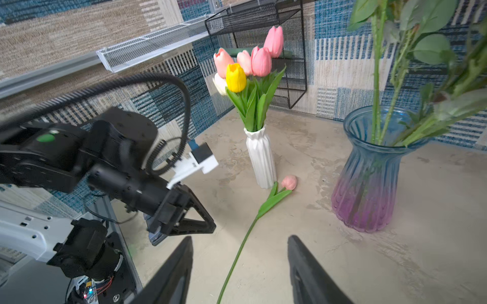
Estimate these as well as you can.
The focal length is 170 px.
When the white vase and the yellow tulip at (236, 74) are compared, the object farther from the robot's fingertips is the white vase.
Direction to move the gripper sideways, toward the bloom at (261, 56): right.
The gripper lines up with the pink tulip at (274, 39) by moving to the right.
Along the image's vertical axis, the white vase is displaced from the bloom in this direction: down.
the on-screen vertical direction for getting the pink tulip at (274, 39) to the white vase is down
